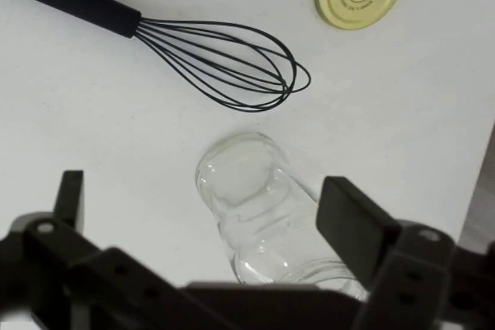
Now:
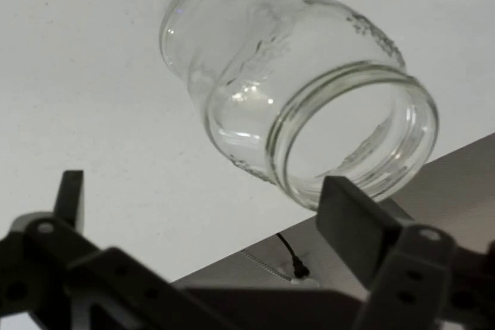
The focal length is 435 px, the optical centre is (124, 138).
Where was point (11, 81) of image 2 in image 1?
[83, 157]
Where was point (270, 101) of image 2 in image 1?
[285, 264]
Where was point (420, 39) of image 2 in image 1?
hidden
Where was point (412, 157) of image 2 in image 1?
hidden
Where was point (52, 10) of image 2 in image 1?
[136, 123]
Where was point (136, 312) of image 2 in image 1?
on the gripper
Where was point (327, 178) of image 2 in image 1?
on the gripper
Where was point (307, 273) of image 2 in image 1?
out of view
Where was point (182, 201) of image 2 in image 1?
hidden
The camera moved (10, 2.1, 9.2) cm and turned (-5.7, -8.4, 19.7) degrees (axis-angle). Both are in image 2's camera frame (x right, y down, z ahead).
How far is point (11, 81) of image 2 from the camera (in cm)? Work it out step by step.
Match in image 1: (83, 157)
Lens distortion: small
With the camera's turn undone = (83, 157) rotated by (5.7, 8.4, -19.7) degrees = (147, 116)
Parallax in x = 147 - 11 = 136 px
Pixels from centre = 147 - 124 = 23 px
Depth = (focal length * move right - pixels from centre * move ahead) / parallax = (435 * 10 - 23 * 9.2) / 136 = (4350 - 211.6) / 136 = 4138.4 / 136 = 30.4 cm
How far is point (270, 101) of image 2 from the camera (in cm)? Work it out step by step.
Match in image 1: (285, 264)
Lens distortion: small
With the camera's turn undone = (285, 264) rotated by (5.7, 8.4, -19.7) degrees = (386, 151)
Parallax in x = 386 - 270 = 116 px
Pixels from centre = 386 - 124 = 262 px
Depth = (focal length * move right - pixels from centre * move ahead) / parallax = (435 * 10 - 262 * 9.2) / 116 = (4350 - 2410.4) / 116 = 1939.6 / 116 = 16.7 cm
